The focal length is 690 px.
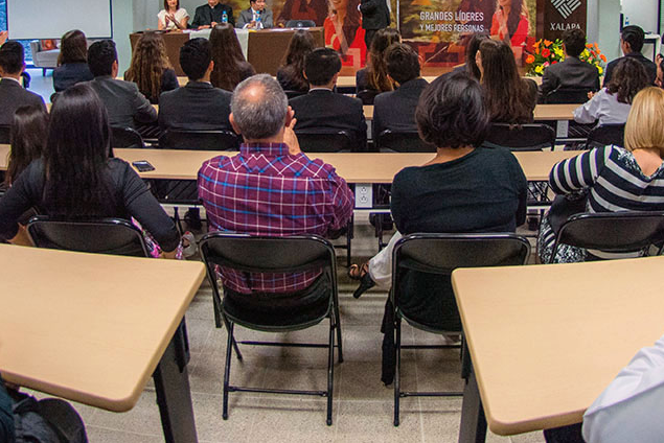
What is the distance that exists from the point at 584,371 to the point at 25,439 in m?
1.06

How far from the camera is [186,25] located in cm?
955

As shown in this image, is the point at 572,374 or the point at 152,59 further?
the point at 152,59

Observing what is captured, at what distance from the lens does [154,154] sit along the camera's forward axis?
3598 mm

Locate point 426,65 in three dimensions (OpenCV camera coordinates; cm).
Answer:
(158, -263, 1135)

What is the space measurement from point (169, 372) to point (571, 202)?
1.85 meters

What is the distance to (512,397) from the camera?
1269mm

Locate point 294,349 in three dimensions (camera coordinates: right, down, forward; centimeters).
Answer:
(-16, 55, 309)

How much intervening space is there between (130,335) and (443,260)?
41.7 inches

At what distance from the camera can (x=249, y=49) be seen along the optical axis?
7237mm

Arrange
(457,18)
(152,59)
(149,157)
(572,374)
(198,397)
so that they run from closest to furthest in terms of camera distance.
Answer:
(572,374)
(198,397)
(149,157)
(152,59)
(457,18)

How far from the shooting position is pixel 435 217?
2.31 meters

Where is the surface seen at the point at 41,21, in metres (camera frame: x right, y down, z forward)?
(-5.50, -3.81, 12.87)

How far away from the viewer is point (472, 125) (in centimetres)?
228

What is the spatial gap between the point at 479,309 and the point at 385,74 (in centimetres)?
377

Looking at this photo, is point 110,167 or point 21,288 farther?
point 110,167

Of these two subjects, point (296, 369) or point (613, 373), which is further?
point (296, 369)

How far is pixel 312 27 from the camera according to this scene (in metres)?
9.76

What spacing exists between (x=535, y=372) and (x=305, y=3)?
1074 centimetres

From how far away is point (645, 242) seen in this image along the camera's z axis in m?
2.45

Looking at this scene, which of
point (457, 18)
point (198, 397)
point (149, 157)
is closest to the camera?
point (198, 397)

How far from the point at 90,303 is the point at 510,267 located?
1.03 meters

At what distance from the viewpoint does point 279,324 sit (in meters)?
2.44
